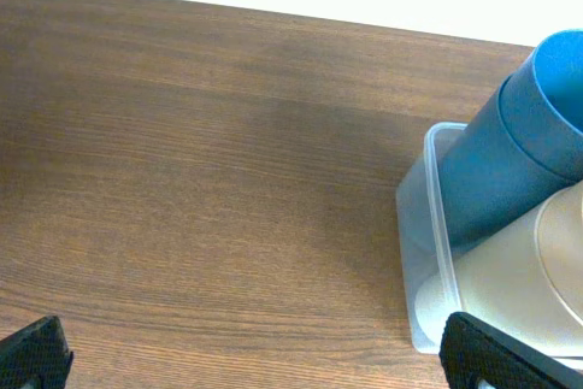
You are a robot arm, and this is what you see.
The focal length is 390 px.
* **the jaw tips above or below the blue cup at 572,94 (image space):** below
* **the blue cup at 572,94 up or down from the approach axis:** up
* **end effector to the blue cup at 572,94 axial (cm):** 19.0
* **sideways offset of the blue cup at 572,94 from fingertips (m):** right 0.208
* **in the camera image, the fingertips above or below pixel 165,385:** above
